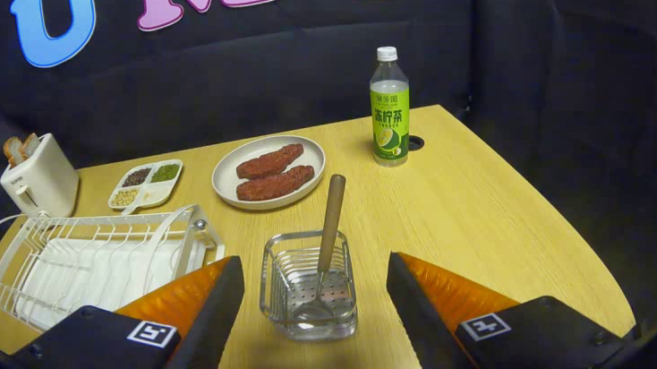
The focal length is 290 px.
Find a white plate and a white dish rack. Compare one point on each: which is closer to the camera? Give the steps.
White plate: pixel (267, 144), depth ≈ 57.9 cm
White dish rack: pixel (112, 243), depth ≈ 35.9 cm
Comparison: 35.9 < 57.9
Closer to the camera: white dish rack
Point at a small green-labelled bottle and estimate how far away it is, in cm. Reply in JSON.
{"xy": [390, 81], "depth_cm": 40.5}
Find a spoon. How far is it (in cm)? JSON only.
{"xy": [314, 310], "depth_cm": 24.1}
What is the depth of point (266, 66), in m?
0.659
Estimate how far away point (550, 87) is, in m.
0.553
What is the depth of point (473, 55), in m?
0.756
